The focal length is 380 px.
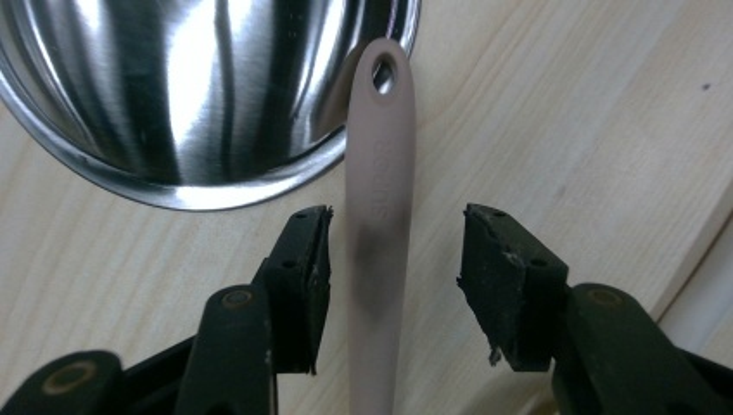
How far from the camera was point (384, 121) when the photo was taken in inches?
4.74

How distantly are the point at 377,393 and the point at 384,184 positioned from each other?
0.08m

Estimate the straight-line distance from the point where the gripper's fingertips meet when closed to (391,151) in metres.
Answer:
0.03

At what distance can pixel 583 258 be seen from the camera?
137 millimetres

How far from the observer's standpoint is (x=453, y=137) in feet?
0.43

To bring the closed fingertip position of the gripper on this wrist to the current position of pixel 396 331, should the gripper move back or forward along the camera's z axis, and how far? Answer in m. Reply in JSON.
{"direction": "forward", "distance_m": 0.021}

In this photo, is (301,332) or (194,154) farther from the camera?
(194,154)

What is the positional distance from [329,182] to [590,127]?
0.312 ft

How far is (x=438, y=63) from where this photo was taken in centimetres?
13.0

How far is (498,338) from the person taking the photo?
81mm

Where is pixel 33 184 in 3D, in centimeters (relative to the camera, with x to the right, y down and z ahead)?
(-11.8, -0.9, 13.2)

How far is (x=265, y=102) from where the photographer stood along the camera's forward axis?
0.13m

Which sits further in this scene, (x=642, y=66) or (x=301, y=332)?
(x=642, y=66)

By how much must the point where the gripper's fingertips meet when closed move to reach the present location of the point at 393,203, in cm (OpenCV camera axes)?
(0.0, -0.9, 1.0)

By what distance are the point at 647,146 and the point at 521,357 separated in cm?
10.6

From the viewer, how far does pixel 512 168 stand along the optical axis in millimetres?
134

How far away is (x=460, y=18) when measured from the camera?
0.13m

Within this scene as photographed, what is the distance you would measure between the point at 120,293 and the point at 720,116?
0.739ft

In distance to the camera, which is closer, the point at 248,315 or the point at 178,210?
the point at 248,315

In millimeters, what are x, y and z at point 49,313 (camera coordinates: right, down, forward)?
(-116, 39, 136)

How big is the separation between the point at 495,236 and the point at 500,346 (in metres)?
0.02

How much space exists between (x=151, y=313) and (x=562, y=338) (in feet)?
0.44

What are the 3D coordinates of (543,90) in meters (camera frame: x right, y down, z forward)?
(0.063, -0.041, 0.131)

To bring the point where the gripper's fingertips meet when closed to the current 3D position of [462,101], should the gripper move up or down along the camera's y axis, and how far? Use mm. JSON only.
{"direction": "up", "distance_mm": 45}

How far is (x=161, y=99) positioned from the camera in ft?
0.41
